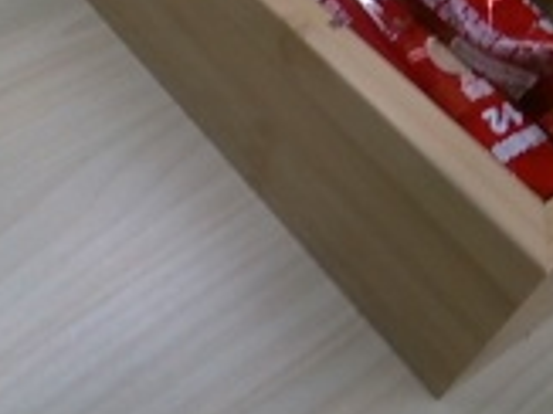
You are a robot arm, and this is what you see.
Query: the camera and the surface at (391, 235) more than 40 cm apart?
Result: No.
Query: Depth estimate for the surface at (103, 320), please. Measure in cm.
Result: 21.9 cm.
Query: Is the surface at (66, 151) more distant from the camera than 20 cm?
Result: Yes.
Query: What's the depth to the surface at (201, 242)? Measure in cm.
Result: 23.9 cm.
